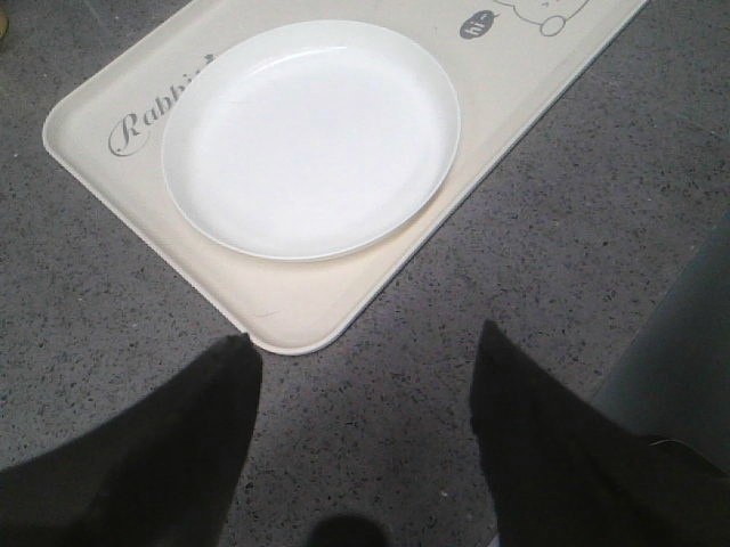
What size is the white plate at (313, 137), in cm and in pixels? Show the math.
Actual size: about 18.4 cm
Opposite edges: (166, 177), (458, 104)
Size in pixels = sqrt((458 - 166)^2 + (177 - 104)^2) = 301 px
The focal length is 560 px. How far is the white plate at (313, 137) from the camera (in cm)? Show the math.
Distance from the camera = focal length * actual size / size in pixels = 560 * 18.4 / 301 = 34.2 cm
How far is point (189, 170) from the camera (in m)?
0.35
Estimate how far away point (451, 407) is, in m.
0.28
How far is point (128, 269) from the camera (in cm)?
33.6
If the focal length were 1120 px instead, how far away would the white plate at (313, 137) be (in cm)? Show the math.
Distance from the camera = focal length * actual size / size in pixels = 1120 * 18.4 / 301 = 68.5 cm
